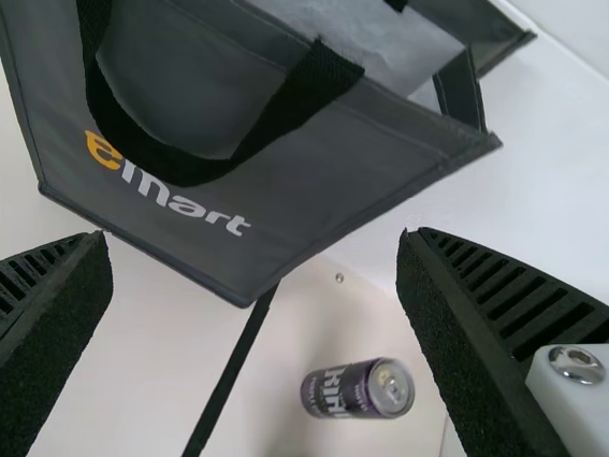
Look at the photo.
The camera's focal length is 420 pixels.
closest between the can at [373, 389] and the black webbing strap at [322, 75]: black webbing strap
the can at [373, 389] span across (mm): 54
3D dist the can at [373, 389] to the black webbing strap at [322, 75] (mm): 323
